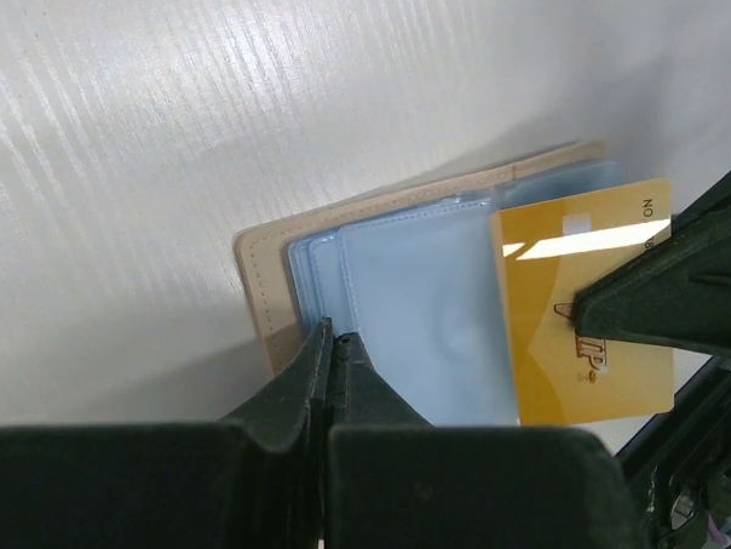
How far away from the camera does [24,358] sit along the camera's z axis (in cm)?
11.3

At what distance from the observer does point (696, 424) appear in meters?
0.325

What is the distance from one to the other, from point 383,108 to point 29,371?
12.4 cm

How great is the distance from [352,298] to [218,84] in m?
0.073

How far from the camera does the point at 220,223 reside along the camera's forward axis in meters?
0.133

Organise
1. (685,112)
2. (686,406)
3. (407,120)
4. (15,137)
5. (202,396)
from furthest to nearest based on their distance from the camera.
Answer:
(686,406) → (685,112) → (407,120) → (202,396) → (15,137)

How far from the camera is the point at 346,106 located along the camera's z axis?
14.8 cm

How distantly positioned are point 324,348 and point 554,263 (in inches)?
3.27

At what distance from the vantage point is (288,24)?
13.5 cm

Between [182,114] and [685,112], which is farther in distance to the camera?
[685,112]

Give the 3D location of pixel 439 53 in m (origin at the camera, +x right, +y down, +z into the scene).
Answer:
(0.026, -0.076, 0.164)

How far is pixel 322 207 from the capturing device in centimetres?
14.9

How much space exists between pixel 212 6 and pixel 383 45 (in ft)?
0.176

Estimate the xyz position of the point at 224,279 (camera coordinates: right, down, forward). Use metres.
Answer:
(-0.041, 0.001, 0.136)

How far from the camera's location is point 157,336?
12.9 centimetres

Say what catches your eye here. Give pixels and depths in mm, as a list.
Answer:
- card holder [408,313]: 164 mm
- gold card [546,338]: 163 mm

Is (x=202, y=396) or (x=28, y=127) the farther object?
(x=202, y=396)

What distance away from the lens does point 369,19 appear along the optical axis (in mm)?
148
